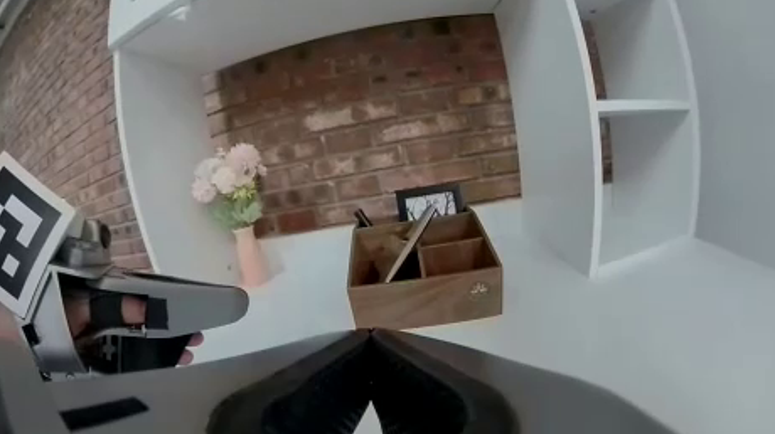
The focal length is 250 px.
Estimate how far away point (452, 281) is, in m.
0.296
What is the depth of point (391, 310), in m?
0.311
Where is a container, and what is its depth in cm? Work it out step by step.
Position in the image: (423, 300)
Edges: (416, 221), (431, 326)
Size in pixels = √((431 − 416)² + (326 − 221)²) = 106 px
True size ≈ 14.0 cm
Distance = focal length × true size ÷ size in pixels = 250 × 14.0 ÷ 106 = 33.0 cm
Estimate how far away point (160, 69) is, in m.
0.392
